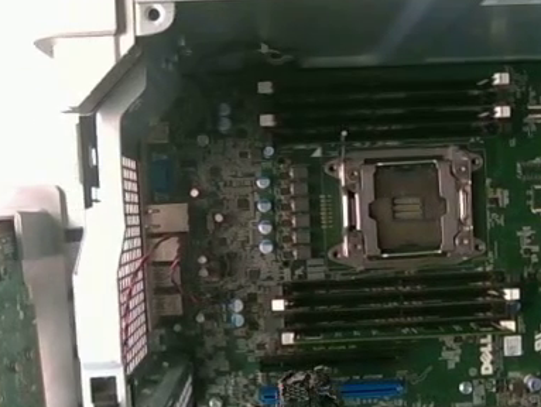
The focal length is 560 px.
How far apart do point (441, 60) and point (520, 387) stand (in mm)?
221

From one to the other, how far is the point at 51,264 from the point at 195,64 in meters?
0.17

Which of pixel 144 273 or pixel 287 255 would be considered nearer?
pixel 144 273

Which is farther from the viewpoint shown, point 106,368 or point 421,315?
point 421,315

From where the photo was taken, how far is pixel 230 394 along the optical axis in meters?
0.36

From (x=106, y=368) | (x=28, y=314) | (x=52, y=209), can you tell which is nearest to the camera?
(x=106, y=368)

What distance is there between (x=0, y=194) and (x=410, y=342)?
0.29 m

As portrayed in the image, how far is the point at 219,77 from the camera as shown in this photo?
1.161 ft

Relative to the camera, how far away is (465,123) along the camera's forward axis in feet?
1.17

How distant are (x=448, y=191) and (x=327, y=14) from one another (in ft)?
0.50

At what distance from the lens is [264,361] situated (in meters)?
0.35

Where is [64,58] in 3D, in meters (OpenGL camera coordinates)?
(-0.077, 0.054, -0.213)

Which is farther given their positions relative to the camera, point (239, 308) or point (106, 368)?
point (239, 308)

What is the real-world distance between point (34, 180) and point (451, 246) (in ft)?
0.91

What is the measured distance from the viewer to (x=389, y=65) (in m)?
0.36

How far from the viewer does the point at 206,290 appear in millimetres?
354

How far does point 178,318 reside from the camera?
1.140 feet

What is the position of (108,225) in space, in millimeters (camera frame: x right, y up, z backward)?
(-64, -9, -222)

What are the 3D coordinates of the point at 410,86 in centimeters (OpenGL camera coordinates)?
(9.0, 7.4, -35.8)

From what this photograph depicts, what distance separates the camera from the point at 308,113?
1.169 ft

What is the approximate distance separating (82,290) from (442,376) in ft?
0.82

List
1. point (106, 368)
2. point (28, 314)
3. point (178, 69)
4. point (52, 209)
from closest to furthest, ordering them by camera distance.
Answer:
1. point (106, 368)
2. point (178, 69)
3. point (28, 314)
4. point (52, 209)

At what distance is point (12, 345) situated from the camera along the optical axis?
31.7 centimetres
